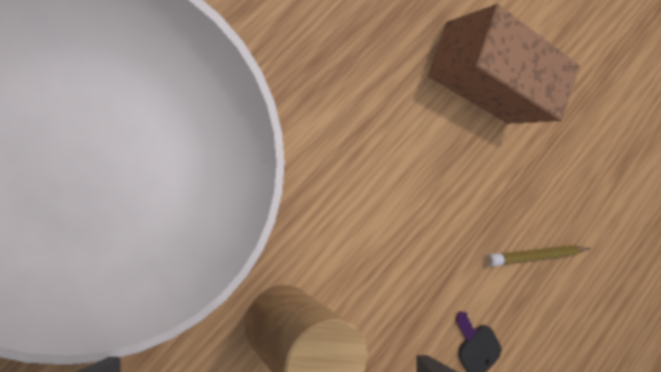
Input: Checking: how far is the surface at column 521, row 63 from my camera right now (cm)?
Output: 21.9 centimeters
Input: Tell me the distance from the viewpoint to the key seen at column 477, row 346. (in cm)
Output: 26.5 centimeters
Input: Give me the difference in range between the pencil seen at column 533, row 254 and the bowl seen at column 49, row 153, the first being farther. (in cm)
Output: 12.1 centimeters
Input: Is the cylinder seen at column 306, row 346 located more distant from the camera compared to the surface at column 353, row 91? Answer yes or no.
Output: no
Input: How far back from the lens is the box seen at column 504, row 67 (cm)?
Output: 21.4 centimeters
